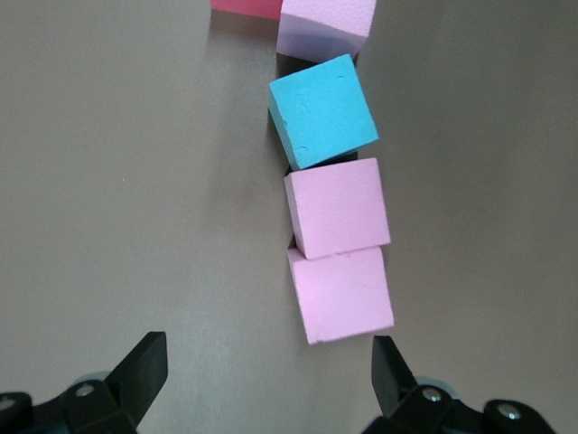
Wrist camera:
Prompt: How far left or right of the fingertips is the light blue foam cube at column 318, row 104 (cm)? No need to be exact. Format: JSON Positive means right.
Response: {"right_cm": 3}

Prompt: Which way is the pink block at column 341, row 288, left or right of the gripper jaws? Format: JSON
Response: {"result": "right"}

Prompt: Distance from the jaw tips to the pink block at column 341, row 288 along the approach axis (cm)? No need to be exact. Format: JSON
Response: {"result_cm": 8}

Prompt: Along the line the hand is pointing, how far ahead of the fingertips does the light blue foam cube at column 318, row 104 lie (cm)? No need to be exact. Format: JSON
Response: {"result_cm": 8}

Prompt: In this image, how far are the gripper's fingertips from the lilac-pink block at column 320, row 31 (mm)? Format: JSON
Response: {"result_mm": 209}

